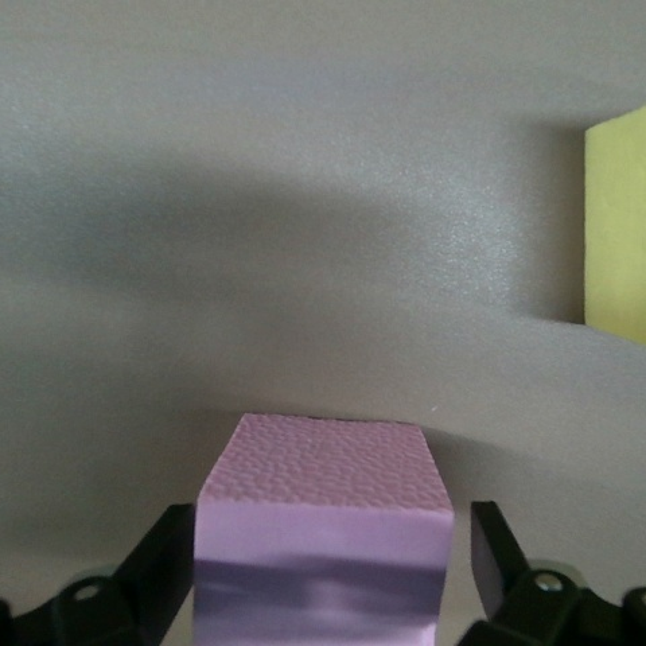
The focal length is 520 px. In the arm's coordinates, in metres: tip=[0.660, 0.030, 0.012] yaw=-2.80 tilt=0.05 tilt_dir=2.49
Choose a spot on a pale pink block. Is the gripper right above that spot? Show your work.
Pale pink block: pixel (322, 506)
Where the gripper would land: (335, 514)
Error right in the picture ~ 0.000 m
Error up in the picture ~ 0.026 m
Picture right, in the arm's axes = (cos(yaw), sin(yaw)) = (cos(-2.80), sin(-2.80)) = (-0.942, -0.335)
Picture up, in the arm's axes = (-sin(yaw), cos(yaw)) = (0.335, -0.942)
Move = error right * picture right + error up * picture up = 0.000 * (-0.942, -0.335) + 0.026 * (0.335, -0.942) = (0.009, -0.024) m
Goal = tip + move = (0.660, 0.030) + (0.009, -0.024) = (0.669, 0.006) m
Distance to move = sqrt(0.009**2 + (-0.024)**2) = 0.026 m
Lined up (within 0.02 m)? 0.026 >= 0.02, so no
